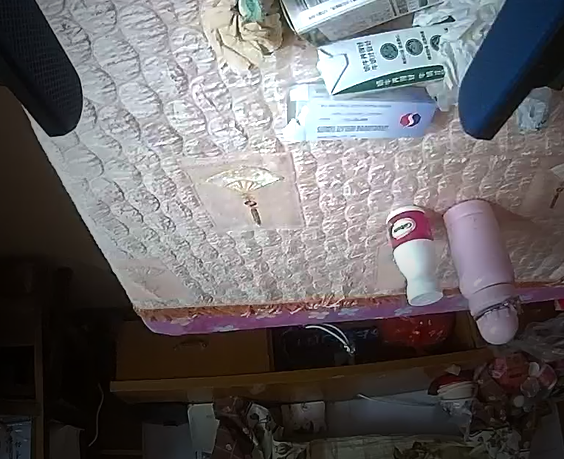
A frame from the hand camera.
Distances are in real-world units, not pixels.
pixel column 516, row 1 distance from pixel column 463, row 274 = 44.5 centimeters
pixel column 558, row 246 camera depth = 63.4 centimeters
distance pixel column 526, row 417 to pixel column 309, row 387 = 83.3 centimeters
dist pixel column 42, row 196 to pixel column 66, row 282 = 41.3 centimeters
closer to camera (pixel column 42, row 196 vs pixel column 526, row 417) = pixel column 42, row 196
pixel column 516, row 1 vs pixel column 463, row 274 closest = pixel column 516, row 1
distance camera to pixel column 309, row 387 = 149.6 centimeters
